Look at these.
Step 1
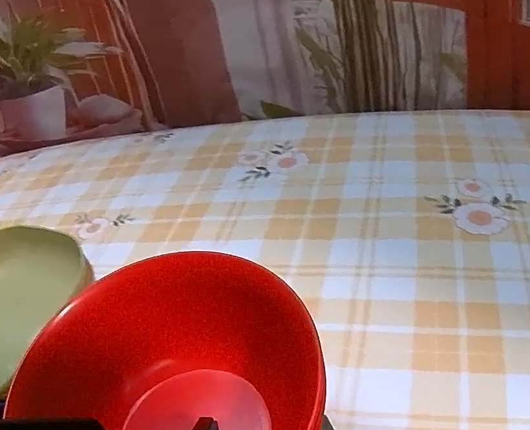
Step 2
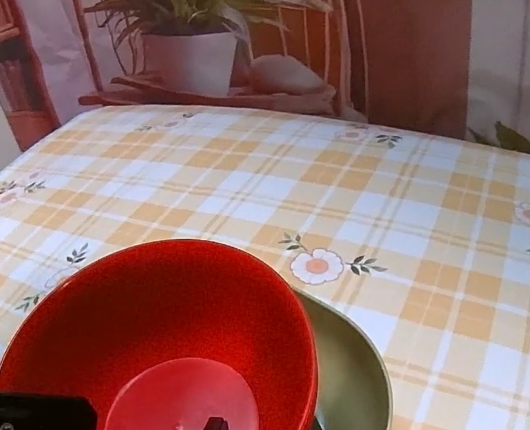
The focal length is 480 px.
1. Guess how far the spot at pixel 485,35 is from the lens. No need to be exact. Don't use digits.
forty-one centimetres
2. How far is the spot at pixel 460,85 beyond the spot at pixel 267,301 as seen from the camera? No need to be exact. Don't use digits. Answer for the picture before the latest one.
thirty-five centimetres
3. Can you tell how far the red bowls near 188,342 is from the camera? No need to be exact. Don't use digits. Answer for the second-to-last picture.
eighteen centimetres
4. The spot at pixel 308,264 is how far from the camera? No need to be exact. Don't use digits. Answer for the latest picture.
twenty-nine centimetres
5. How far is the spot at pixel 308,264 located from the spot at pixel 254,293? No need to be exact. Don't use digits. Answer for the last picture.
thirteen centimetres
